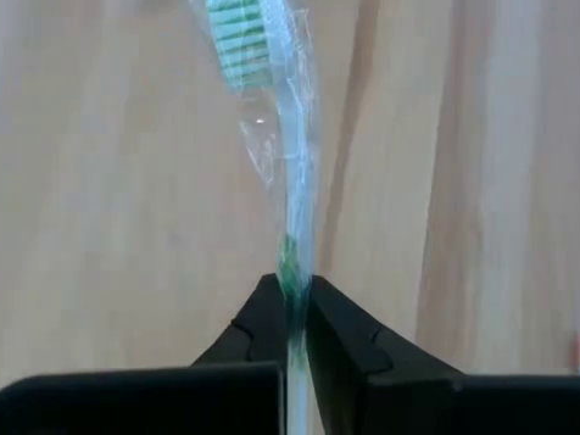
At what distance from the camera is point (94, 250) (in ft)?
0.603

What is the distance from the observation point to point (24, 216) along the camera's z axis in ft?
0.608

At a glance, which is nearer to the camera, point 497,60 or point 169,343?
point 169,343

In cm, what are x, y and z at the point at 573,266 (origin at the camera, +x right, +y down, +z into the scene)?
(13.2, 2.3, 19.3)

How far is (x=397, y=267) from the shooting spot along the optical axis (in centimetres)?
18.9

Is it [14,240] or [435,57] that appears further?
[435,57]

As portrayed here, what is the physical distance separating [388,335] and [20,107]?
21.7 cm

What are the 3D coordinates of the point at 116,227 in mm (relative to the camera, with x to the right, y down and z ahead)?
(-85, 5, 187)

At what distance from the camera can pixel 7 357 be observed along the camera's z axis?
6.79 inches

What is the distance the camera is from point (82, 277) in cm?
18.1

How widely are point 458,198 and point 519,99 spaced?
2.44 inches

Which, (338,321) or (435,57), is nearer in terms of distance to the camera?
(338,321)

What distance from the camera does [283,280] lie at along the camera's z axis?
0.324ft

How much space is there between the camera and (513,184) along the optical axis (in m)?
0.199

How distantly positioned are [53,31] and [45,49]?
1.1 cm

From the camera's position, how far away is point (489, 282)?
0.190 metres

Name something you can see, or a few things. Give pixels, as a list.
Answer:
- green toothbrush [291,180]
